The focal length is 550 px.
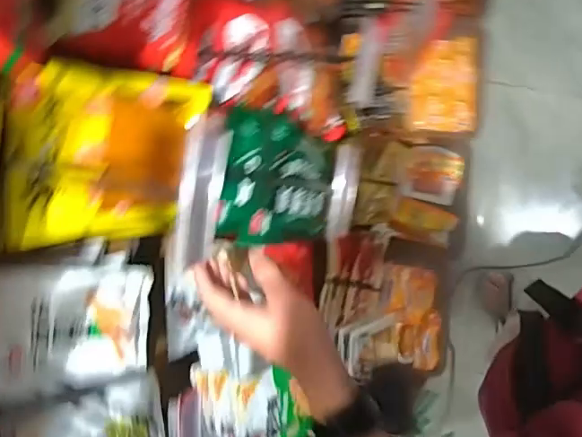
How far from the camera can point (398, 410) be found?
0.484 meters

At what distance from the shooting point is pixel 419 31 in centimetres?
103.6

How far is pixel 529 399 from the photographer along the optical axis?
501 millimetres

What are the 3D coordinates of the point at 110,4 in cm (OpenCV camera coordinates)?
(-20.3, -21.7, 53.3)

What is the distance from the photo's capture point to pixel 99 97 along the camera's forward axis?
52.0 cm

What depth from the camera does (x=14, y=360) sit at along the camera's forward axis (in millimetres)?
491

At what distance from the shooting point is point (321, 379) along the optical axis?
45.9cm

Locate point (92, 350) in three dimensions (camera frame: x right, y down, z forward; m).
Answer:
(-0.228, 0.142, 0.575)

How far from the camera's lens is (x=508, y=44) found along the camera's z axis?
1.337 metres

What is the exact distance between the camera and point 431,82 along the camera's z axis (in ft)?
4.049

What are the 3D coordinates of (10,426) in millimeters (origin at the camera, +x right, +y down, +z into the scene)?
(-282, 192, 455)

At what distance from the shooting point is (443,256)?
126.2 centimetres
